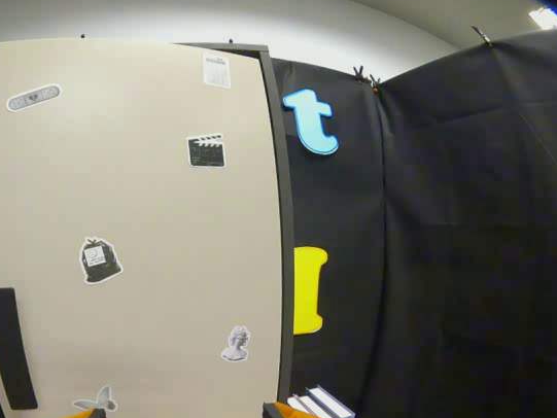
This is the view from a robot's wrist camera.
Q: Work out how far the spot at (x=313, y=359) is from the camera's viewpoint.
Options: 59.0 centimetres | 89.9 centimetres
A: 89.9 centimetres
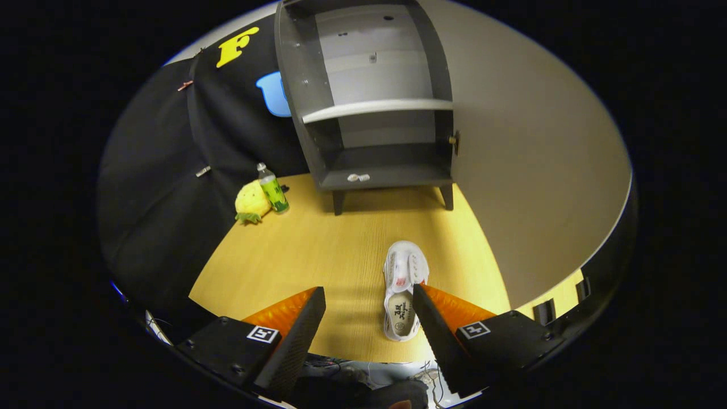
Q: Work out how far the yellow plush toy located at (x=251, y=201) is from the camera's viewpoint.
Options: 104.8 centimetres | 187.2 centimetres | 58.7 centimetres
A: 58.7 centimetres
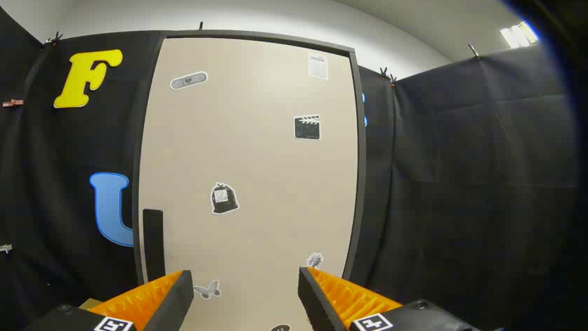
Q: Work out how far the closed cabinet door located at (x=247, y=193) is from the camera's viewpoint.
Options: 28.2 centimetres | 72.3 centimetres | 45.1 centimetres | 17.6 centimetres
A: 28.2 centimetres
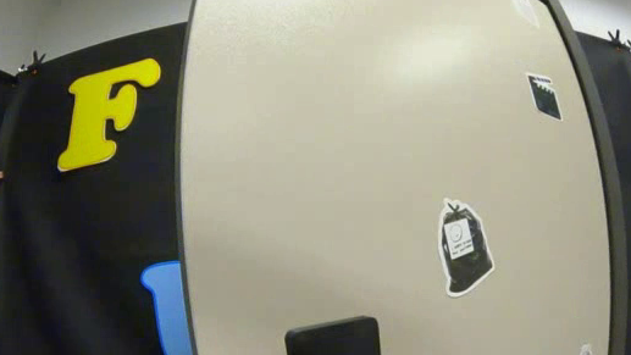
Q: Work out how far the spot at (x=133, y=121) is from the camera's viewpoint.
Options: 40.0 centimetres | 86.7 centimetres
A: 86.7 centimetres
